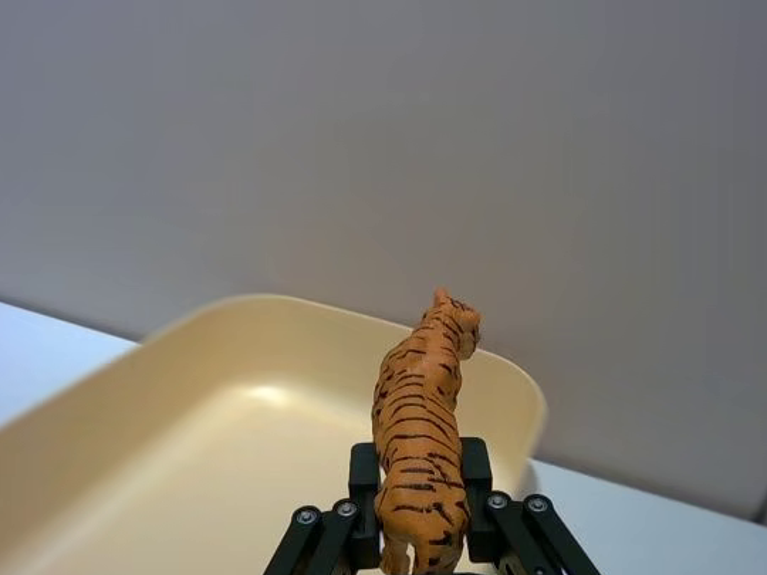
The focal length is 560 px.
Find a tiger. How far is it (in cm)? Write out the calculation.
Pixel: (421, 503)
Endpoints: (372, 429), (457, 434)
Span in the image = √((457 − 372)² + (434 − 429)²) = 85 px
Actual span ≈ 2.4 cm
Depth = focal length × actual span ÷ span in the image = 560 × 2.4 ÷ 85 = 15.8 cm
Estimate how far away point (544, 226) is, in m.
0.333
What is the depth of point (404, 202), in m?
0.357
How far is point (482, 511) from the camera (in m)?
0.151
